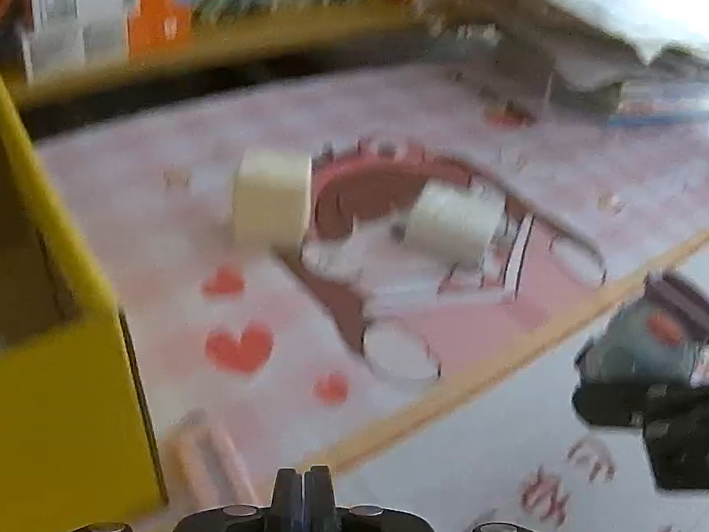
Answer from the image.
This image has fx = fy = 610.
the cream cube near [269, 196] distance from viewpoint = 33 centimetres
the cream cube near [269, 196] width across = 4 centimetres
